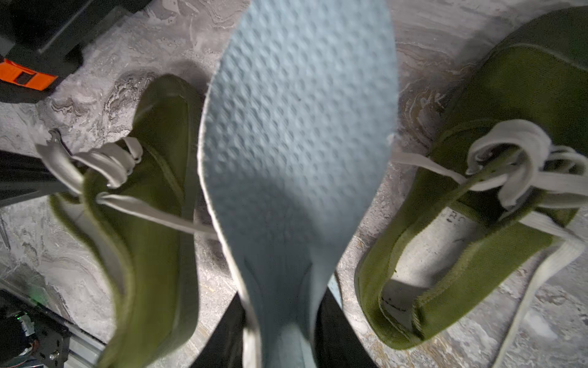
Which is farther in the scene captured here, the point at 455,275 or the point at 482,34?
the point at 482,34

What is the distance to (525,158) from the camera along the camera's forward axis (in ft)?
0.350

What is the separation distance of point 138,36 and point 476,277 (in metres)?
0.435

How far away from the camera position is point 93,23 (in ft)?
0.882

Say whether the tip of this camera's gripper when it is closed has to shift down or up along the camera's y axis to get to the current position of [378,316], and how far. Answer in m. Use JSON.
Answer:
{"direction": "down", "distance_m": 0.052}

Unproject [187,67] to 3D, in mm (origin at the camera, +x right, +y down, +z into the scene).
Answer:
(-122, -133, 260)

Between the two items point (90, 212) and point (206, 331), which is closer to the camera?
point (90, 212)

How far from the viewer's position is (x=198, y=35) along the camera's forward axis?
9.99 inches

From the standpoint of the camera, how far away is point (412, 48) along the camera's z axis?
19.3 centimetres

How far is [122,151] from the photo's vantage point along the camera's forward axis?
0.153 metres

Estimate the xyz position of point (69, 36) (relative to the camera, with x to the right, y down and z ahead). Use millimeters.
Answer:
(-282, -175, 268)

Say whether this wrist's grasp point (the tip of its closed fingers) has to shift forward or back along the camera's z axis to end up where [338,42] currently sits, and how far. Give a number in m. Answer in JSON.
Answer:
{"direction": "back", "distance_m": 0.045}

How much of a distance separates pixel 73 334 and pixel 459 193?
0.560 m

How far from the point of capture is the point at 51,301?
36.0 centimetres

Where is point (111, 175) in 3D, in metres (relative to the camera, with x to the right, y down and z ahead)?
(-0.122, -0.003, 0.145)

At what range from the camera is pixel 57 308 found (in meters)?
0.357

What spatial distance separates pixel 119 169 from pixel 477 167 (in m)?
0.233

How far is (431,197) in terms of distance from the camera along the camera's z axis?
0.138 m

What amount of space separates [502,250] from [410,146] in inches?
3.85

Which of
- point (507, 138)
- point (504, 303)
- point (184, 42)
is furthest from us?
point (184, 42)

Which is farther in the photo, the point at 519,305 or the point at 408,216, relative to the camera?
the point at 519,305

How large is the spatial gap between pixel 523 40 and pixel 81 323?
0.629 metres

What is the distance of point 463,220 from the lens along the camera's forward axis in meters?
0.186

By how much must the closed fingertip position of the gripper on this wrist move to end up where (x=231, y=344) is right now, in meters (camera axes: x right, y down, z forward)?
(-0.017, -0.003, -0.031)

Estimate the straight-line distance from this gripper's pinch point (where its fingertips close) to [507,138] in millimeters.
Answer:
134

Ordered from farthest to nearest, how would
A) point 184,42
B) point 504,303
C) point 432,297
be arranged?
point 184,42 > point 504,303 > point 432,297

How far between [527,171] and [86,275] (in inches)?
20.54
